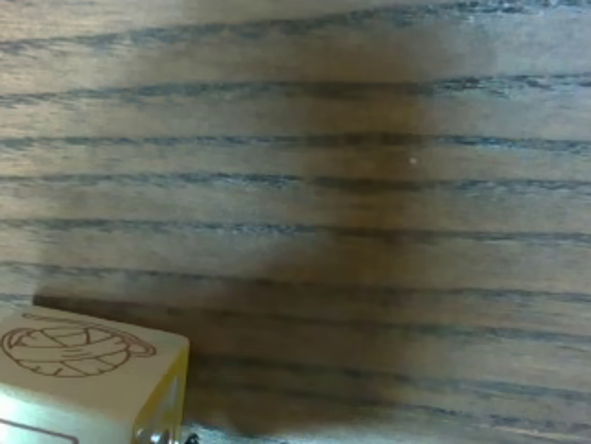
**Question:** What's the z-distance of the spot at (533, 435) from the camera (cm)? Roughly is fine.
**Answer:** Roughly 10 centimetres from the viewpoint.

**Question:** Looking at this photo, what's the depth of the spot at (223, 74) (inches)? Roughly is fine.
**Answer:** The spot at (223, 74) sits about 4 inches away.

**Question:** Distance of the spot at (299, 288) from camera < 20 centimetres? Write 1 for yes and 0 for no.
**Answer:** 1

